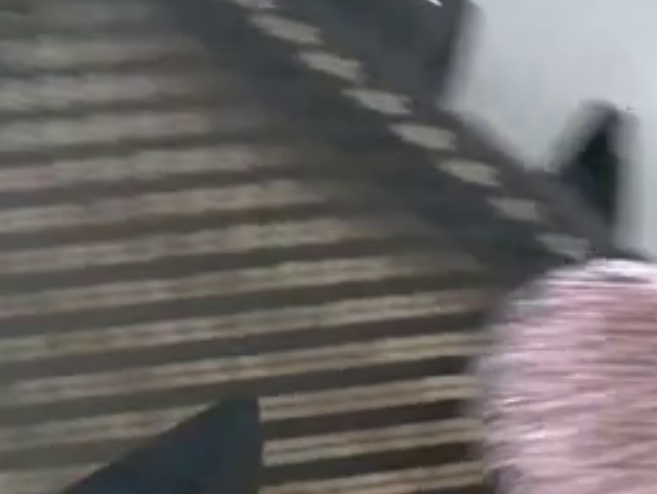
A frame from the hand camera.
Straight-line distance, the surface at [203, 29] to the surface at [231, 185]: 2.8 in.
The surface at [203, 29] is at a depth of 15.2 in.
The surface at [60, 244] lies at roughly 14.9 in from the camera.
The surface at [545, 83] is at a depth of 50.6 in.
Depth comparison of the surface at [241, 459] and the surface at [195, 226]: the farther is the surface at [195, 226].
The range from the camera to the surface at [231, 185] is 14.8 in.
